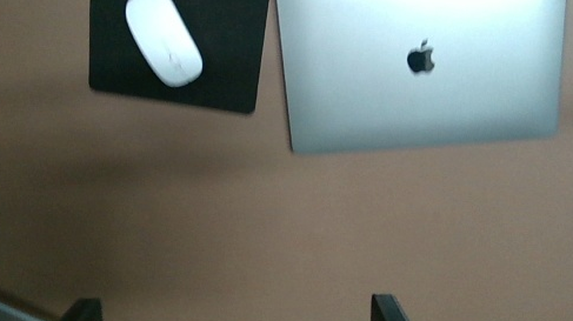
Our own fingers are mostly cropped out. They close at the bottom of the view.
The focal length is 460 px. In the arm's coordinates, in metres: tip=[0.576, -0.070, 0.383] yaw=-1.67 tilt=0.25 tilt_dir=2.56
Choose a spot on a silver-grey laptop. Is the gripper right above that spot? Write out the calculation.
Silver-grey laptop: at (427, 49)
Where the gripper would land: (296, 88)
Gap right in the picture ≈ 0.144 m
Gap up in the picture ≈ 0.042 m
Picture right, in the arm's axes = (cos(yaw), sin(yaw)) = (cos(-1.67), sin(-1.67)) = (-0.099, -0.995)
Picture up, in the arm's axes = (-sin(yaw), cos(yaw)) = (0.995, -0.099)
Move = gap right × picture right + gap up × picture up = 0.144 × (-0.099, -0.995) + 0.042 × (0.995, -0.099) = (0.028, -0.147) m
Goal = tip + move = (0.576, -0.070) + (0.028, -0.147) = (0.604, -0.217) m
Length of the move = √(0.028² + (-0.147)²) = 0.150 m
Lined up (within 0.02 m)? 0.150 ≥ 0.02, so no
